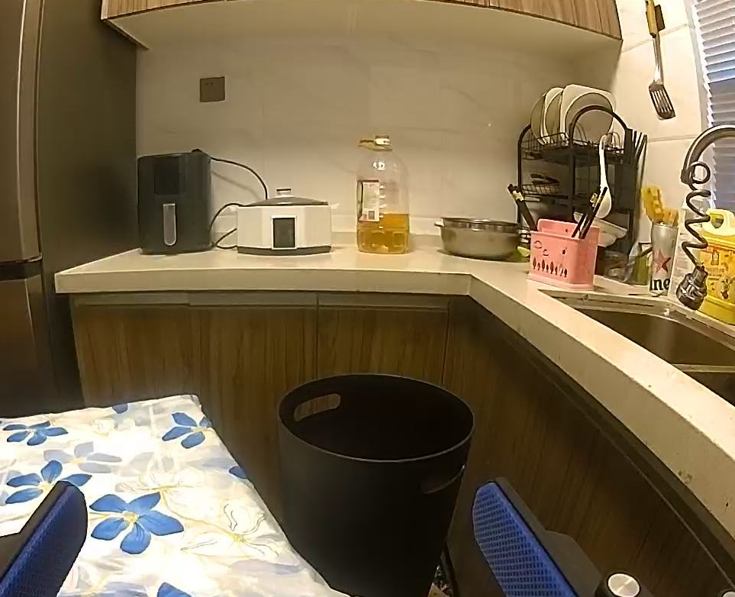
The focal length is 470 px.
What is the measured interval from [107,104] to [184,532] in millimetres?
1288

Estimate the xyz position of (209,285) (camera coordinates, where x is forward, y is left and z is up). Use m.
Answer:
(0.996, 0.344, 0.032)

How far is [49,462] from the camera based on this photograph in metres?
0.447

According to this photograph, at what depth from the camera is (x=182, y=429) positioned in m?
0.599

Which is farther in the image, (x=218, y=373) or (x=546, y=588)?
(x=218, y=373)

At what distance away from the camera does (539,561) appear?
8.4cm

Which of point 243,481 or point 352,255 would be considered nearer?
point 243,481

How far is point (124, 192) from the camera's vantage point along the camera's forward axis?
53.53 inches

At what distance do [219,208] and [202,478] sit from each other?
116.4cm

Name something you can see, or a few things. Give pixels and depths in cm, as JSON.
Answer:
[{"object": "desk", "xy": [160, 592], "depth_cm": 29.9}, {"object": "trash bin", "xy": [374, 485], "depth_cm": 41.6}]

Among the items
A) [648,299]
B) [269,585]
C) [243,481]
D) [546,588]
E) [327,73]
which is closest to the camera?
[546,588]

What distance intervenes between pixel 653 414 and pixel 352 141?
1328 millimetres

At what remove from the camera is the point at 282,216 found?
4.007 ft

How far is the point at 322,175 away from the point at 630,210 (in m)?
0.970

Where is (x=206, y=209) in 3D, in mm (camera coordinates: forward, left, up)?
(1343, 471, 275)

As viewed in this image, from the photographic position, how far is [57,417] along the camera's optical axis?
0.587 metres

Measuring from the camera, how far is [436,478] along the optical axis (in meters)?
0.439

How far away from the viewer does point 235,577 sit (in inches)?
13.14
